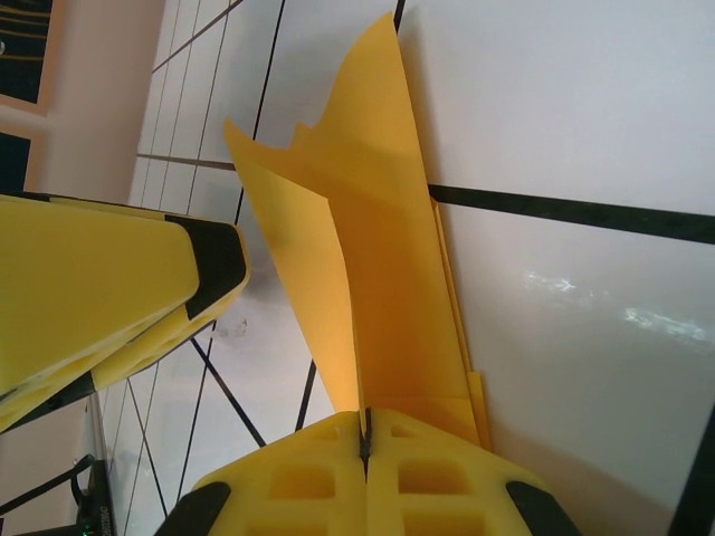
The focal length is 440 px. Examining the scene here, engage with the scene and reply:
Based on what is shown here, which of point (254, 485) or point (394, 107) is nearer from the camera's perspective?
point (254, 485)

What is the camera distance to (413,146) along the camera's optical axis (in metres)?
0.107

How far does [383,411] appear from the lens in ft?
0.288

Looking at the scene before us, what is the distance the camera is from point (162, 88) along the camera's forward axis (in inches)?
17.96

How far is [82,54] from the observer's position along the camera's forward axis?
0.522m

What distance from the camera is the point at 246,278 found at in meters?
0.120

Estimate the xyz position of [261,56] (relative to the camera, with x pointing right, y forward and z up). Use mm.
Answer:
(-48, 220, 109)

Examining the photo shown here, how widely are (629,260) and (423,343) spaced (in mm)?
44

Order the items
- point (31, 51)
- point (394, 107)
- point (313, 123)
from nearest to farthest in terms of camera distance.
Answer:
point (394, 107) → point (313, 123) → point (31, 51)

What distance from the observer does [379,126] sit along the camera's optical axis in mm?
116

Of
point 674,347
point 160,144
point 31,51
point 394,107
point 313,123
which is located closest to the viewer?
point 674,347

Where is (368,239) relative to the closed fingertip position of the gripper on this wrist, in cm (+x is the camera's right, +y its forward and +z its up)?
(0.1, 2.0, 4.3)

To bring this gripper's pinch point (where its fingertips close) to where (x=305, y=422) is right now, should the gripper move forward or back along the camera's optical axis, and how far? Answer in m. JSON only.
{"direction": "forward", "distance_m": 0.049}

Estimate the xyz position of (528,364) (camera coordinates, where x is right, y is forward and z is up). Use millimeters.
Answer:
(32, 81, -17)

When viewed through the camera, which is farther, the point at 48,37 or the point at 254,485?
the point at 48,37

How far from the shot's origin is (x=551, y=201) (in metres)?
0.081

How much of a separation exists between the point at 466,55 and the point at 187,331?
10.9 cm

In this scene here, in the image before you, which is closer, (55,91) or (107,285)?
(107,285)

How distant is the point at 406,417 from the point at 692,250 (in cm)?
5.4

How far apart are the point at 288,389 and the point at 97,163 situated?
0.531 meters

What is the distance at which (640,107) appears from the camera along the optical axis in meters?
0.070

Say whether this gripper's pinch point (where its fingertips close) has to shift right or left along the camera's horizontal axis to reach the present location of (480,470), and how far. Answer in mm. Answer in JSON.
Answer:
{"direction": "right", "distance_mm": 16}

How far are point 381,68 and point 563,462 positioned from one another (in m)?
0.102

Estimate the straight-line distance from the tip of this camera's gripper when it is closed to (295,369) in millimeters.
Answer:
62

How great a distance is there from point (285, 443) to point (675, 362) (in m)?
0.061

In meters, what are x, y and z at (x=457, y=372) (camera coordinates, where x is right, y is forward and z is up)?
(0.021, 0.090, -0.020)

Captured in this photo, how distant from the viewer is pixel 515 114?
0.090 meters
